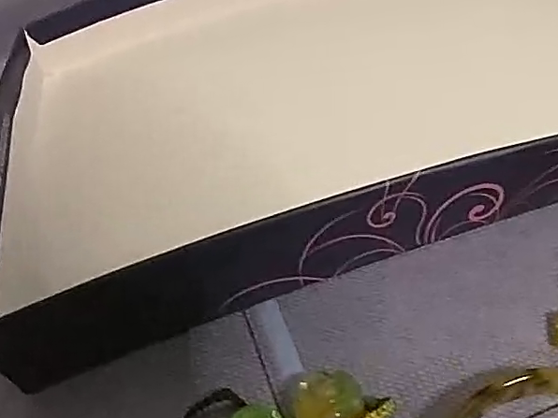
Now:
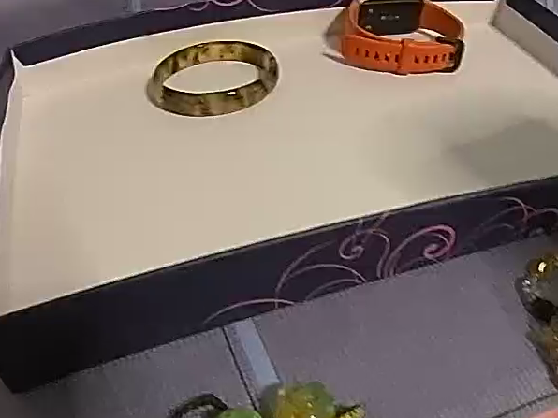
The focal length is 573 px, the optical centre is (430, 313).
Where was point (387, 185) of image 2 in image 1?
[429, 139]
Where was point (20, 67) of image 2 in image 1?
[36, 46]
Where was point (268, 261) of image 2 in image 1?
[288, 235]
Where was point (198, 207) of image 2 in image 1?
[220, 176]
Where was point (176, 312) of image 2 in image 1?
[186, 299]
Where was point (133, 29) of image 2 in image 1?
out of view
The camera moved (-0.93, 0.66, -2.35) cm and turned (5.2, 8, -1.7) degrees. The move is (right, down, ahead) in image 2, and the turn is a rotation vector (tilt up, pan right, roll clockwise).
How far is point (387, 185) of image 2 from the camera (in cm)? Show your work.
Match in image 1: (429, 139)
Lens distortion: too large to triangulate
Depth by eye ≈ 22.0 cm
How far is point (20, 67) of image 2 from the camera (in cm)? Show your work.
Match in image 1: (36, 46)
Lens distortion: too large to triangulate
Depth by eye ≈ 21.3 cm
